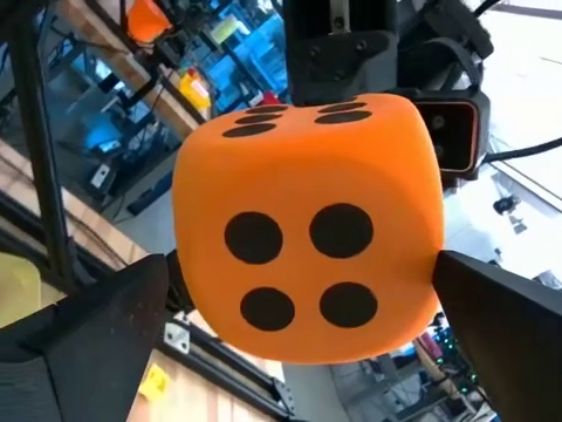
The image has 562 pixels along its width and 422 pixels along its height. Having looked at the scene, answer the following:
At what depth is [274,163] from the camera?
0.321 feet

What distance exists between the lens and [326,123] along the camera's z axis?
0.350ft

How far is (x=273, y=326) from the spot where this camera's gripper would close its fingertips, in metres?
0.02

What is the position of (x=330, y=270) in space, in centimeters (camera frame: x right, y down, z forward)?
(1.4, 1.6, 10.6)

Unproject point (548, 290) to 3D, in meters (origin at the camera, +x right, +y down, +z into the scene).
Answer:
(0.056, 0.017, 0.081)

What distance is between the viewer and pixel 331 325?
112 millimetres

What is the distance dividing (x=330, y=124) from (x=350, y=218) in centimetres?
2.5

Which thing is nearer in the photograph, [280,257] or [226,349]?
[280,257]

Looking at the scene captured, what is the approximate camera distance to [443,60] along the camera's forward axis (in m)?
0.26

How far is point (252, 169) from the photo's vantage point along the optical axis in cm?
9.9

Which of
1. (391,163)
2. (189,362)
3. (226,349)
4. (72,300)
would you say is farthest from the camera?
(226,349)

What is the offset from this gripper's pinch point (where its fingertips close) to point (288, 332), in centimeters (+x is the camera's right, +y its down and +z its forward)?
(-0.6, 1.8, 0.5)

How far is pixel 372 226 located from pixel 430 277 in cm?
2.3

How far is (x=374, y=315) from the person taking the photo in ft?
0.36

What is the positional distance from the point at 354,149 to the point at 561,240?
462.3 cm

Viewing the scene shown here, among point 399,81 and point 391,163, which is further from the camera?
point 399,81

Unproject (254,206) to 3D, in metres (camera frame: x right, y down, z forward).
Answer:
(-0.007, -0.001, 0.101)

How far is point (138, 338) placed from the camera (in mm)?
88

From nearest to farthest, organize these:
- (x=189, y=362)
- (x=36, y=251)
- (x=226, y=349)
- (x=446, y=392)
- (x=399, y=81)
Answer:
(x=399, y=81) < (x=36, y=251) < (x=189, y=362) < (x=226, y=349) < (x=446, y=392)

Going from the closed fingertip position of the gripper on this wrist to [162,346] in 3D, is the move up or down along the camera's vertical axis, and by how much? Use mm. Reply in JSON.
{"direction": "down", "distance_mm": 184}

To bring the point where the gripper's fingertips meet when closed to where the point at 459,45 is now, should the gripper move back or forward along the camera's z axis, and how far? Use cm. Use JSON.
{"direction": "forward", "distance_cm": 14.9}

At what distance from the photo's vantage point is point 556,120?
341.6 centimetres

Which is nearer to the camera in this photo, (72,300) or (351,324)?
(72,300)

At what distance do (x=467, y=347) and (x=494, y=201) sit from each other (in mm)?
4613

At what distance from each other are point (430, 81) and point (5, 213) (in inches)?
19.99

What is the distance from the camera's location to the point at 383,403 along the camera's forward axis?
3.52 meters

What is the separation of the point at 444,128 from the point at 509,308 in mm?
169
